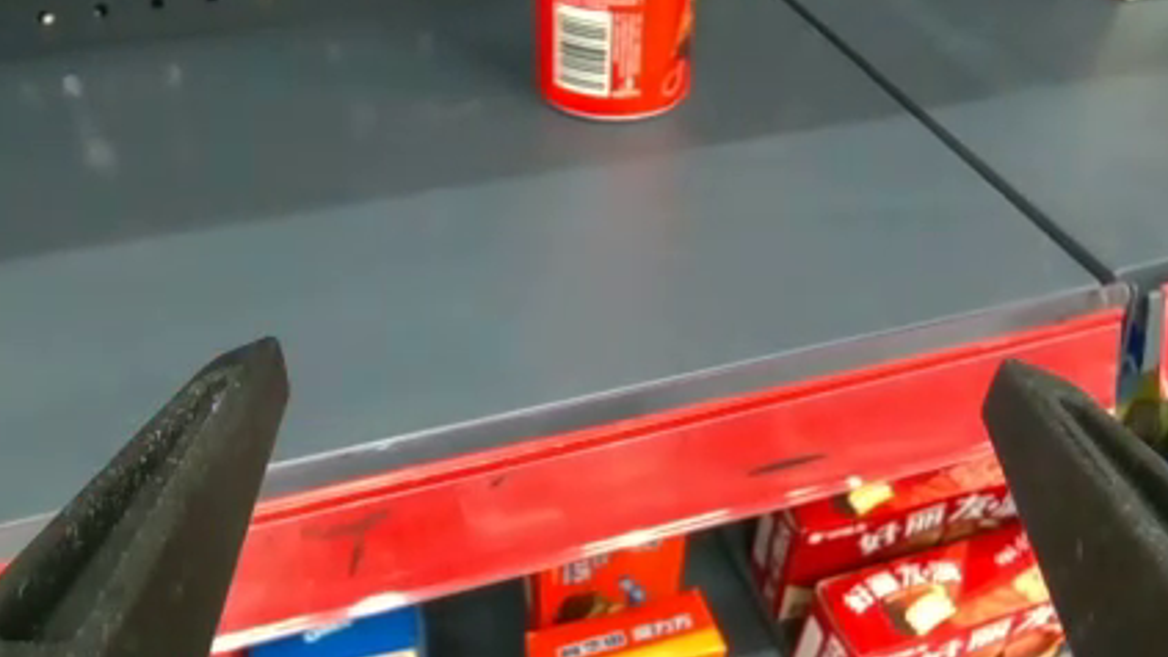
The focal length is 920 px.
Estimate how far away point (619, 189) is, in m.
0.348
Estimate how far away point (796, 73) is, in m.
0.412
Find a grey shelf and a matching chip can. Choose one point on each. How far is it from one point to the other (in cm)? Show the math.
Grey shelf: at (371, 252), depth ≈ 32.1 cm
Matching chip can: at (614, 12), depth ≈ 34.4 cm
Difference across the image ≈ 12.8 cm
Depth difference = 34.4 - 32.1 = 2.3 cm
Distance = √(difference across the image² + depth difference²) = √(12.8² + 2.3²) = 13.0 cm
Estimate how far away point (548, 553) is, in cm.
27.8
